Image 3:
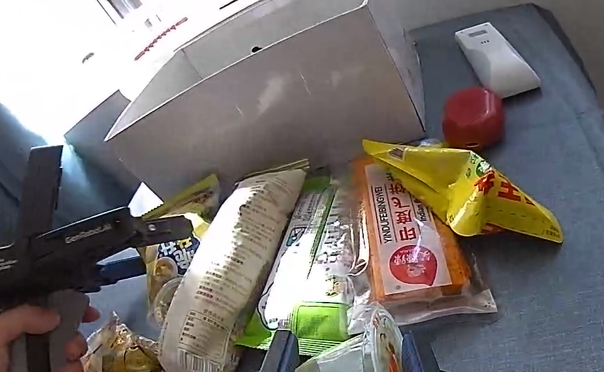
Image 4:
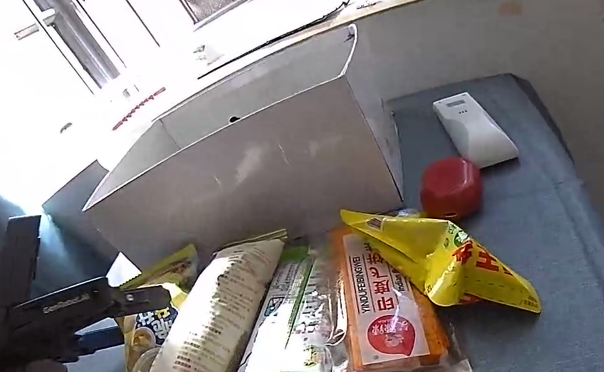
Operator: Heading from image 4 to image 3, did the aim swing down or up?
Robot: Down
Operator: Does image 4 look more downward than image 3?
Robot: No
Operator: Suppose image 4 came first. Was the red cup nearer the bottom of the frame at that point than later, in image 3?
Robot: Yes
